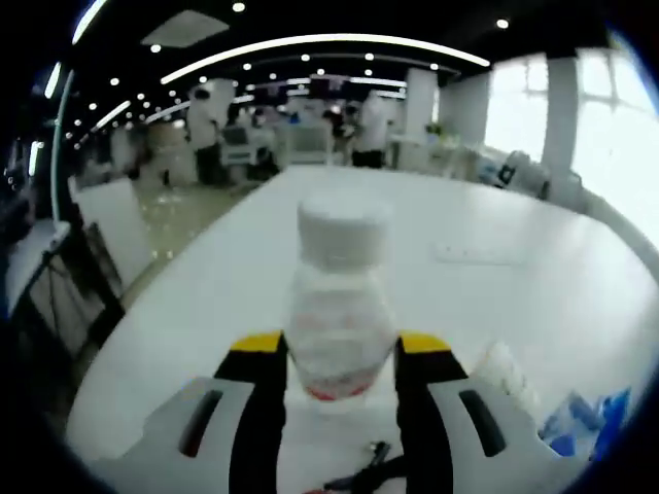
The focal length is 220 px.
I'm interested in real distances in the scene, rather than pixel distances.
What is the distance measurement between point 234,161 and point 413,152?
2253mm

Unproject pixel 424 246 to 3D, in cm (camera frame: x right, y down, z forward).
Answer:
(15.6, 0.9, 37.1)

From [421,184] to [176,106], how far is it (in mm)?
5494

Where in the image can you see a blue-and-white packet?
[592, 422]

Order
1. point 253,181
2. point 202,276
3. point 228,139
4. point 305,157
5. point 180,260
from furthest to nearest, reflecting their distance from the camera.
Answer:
1. point 253,181
2. point 228,139
3. point 305,157
4. point 180,260
5. point 202,276

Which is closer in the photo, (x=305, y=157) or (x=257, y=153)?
(x=305, y=157)

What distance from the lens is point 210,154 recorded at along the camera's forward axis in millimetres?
2408

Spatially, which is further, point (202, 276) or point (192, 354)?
point (202, 276)

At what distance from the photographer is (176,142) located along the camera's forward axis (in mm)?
3270

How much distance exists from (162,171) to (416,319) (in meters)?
4.805

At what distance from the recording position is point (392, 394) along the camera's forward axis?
15.7 centimetres

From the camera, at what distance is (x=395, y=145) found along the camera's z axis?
2.527m

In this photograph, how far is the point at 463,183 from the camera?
0.803 m

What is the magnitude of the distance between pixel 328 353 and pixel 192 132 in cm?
323.0

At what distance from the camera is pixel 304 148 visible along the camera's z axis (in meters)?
2.040

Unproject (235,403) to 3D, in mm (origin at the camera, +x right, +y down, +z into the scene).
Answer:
(-33, 52, 50)

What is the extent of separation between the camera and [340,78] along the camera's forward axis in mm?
2325

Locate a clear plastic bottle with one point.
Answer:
[339, 309]

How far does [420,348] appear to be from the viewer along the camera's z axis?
0.084m
